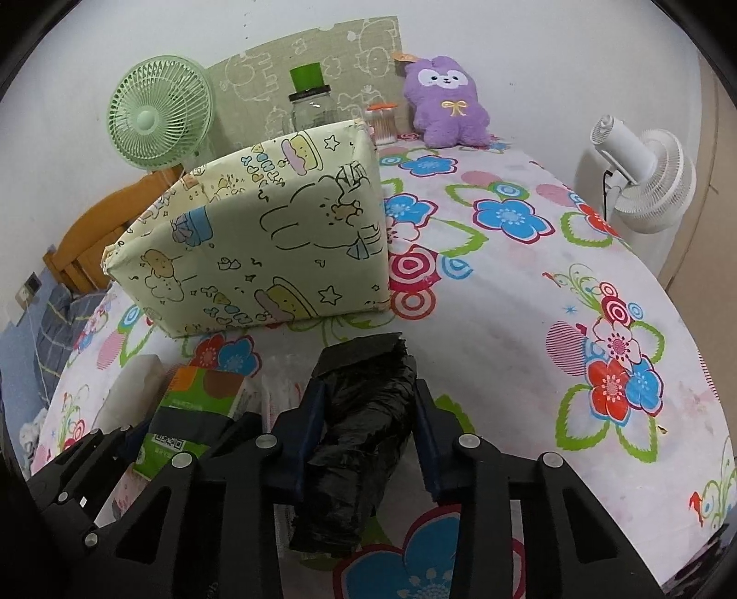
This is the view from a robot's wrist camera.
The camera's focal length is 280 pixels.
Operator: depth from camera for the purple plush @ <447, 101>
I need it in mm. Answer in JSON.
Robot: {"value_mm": 360}
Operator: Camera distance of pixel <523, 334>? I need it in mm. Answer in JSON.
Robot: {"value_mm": 152}
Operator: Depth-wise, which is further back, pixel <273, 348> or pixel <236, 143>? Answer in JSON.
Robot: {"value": "pixel <236, 143>"}
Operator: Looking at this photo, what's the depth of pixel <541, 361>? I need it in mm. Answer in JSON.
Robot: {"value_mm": 138}
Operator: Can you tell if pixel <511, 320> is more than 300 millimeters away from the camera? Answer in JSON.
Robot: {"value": false}
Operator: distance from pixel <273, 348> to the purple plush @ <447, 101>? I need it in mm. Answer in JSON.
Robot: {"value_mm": 463}
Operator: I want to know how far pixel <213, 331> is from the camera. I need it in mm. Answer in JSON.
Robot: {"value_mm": 204}
